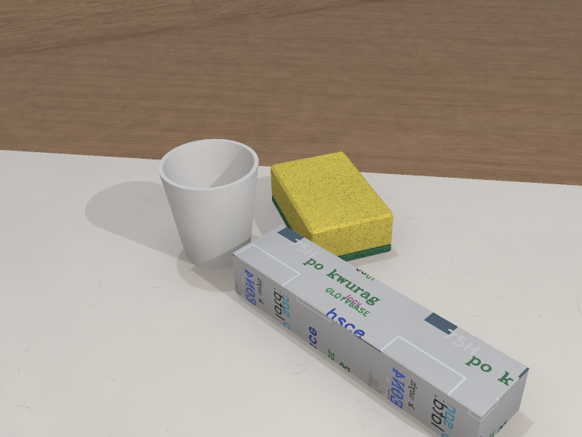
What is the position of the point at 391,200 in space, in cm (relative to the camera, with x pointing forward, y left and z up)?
(58.4, -8.3, 1.5)

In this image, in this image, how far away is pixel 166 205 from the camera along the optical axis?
0.59m

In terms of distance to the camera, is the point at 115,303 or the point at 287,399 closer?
the point at 287,399

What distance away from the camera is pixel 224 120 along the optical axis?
2581 millimetres

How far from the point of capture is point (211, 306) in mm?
483

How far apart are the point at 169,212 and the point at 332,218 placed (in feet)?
0.49

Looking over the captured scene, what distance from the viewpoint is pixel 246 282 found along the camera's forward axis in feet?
1.56

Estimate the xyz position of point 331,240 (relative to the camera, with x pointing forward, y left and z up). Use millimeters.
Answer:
(502, -29, -16)

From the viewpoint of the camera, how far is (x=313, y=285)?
1.457 feet

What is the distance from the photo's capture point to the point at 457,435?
379 millimetres

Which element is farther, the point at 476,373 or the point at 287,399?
the point at 287,399

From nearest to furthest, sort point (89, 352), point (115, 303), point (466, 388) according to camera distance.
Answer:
point (466, 388) < point (89, 352) < point (115, 303)

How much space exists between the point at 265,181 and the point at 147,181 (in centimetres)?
10.4

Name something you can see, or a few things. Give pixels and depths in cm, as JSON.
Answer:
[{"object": "sponge", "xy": [332, 205], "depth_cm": 51.8}, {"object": "cup", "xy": [213, 209], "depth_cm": 47.6}, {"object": "box", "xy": [381, 336], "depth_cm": 40.6}]

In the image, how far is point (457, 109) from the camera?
2.61 metres

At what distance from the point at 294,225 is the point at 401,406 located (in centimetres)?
17.4

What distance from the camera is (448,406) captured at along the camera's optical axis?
0.37 metres

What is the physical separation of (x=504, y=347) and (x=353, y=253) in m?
0.13
